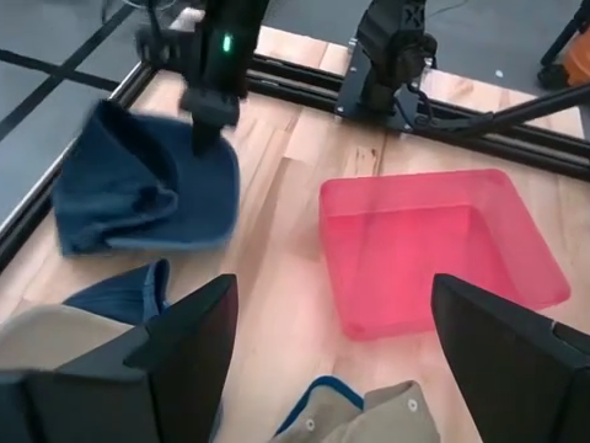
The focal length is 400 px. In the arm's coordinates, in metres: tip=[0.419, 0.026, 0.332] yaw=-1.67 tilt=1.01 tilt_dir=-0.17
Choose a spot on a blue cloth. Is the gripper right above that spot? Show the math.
Blue cloth: pixel (144, 196)
Spot straight below the gripper: below the picture
Gap right in the picture ≈ -0.175 m
Gap up in the picture ≈ 0.274 m
Picture right, in the arm's axes = (cos(yaw), sin(yaw)) = (cos(-1.67), sin(-1.67)) = (-0.099, -0.995)
Picture up, in the arm's axes = (-sin(yaw), cos(yaw)) = (0.995, -0.099)
Move = gap right · picture right + gap up · picture up = -0.175 · (-0.099, -0.995) + 0.274 · (0.995, -0.099) = (0.290, 0.147) m
Target = tip + move = (0.419, 0.026) + (0.290, 0.147) = (0.709, 0.173) m
Length of the move = √(0.290² + 0.147²) = 0.325 m
Lined up (within 0.02 m)? 0.325 ≥ 0.02, so no
